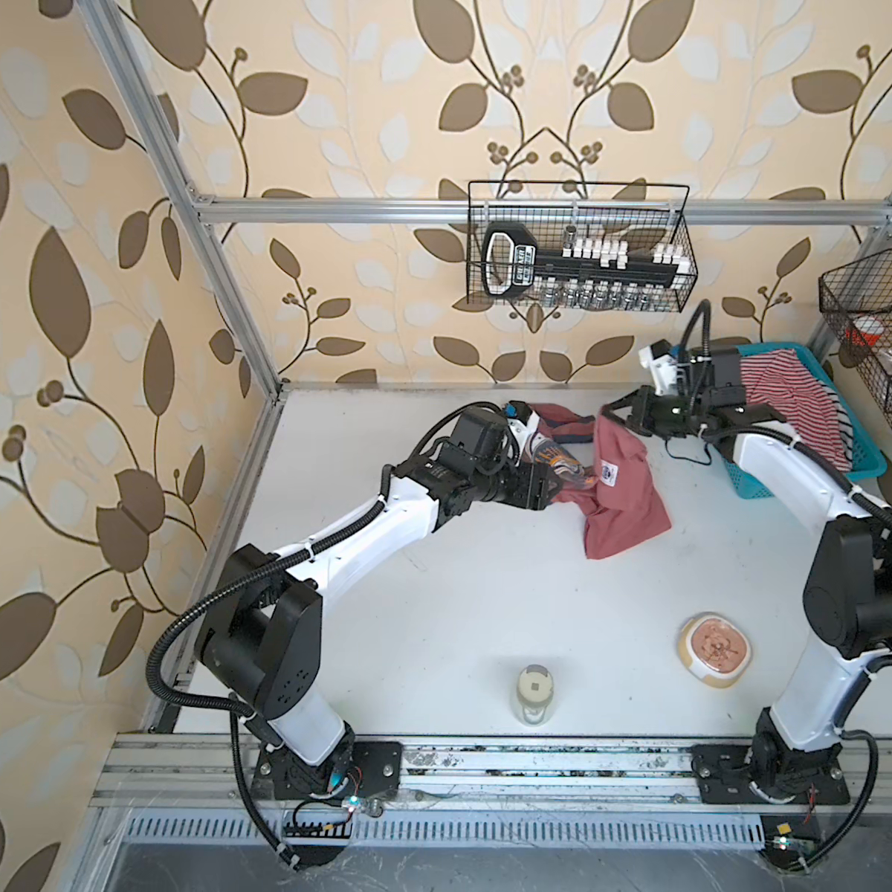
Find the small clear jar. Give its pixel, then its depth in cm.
(534, 697), 72.5 cm
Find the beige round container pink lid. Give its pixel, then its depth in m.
(715, 649), 0.840 m
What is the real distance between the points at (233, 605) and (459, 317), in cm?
77.7
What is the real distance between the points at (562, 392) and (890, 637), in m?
0.793
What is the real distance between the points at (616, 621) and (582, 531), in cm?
16.9
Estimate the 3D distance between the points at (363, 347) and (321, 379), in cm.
15.4
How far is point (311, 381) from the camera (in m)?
1.270
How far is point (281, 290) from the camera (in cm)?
107.9
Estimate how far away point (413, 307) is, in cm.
110.0
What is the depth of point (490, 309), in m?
1.108
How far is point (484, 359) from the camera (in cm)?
122.1
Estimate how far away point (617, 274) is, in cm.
84.1
